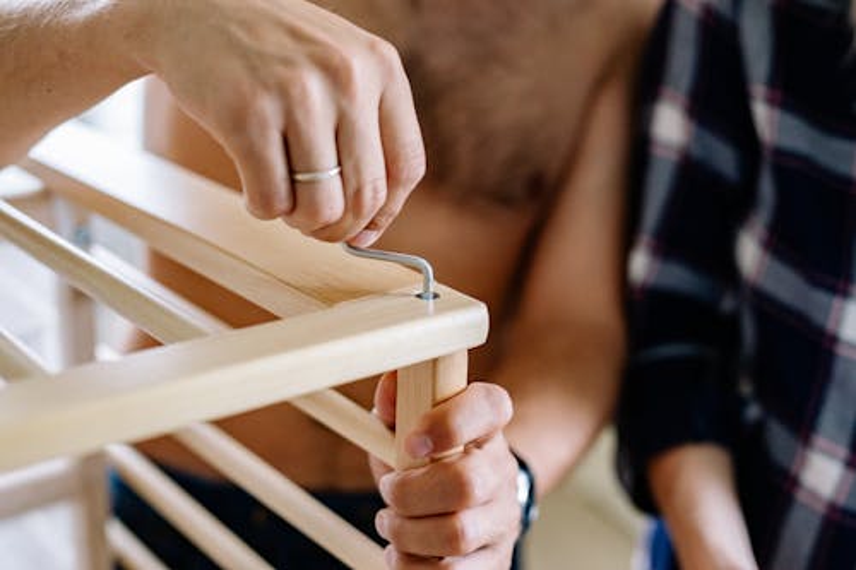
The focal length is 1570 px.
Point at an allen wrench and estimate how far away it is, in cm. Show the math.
Pixel: (401, 261)
Opposite edges: (343, 243), (439, 293)
Size in pixels = sqrt((439 - 343)^2 + (293 - 243)^2) = 108 px
True size: about 4.6 cm
Depth = focal length * true size / size in pixels = 1570 * 4.6 / 108 = 66.9 cm
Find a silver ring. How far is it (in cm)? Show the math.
Pixel: (317, 175)
Opposite edges: (291, 178), (341, 172)
Size in pixels = sqrt((341 - 291)^2 + (178 - 172)^2) = 50 px
True size: about 2.0 cm
Depth = focal length * true size / size in pixels = 1570 * 2.0 / 50 = 62.8 cm
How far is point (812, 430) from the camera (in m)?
1.020
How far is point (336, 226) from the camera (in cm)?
67.5
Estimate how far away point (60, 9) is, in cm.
71.8
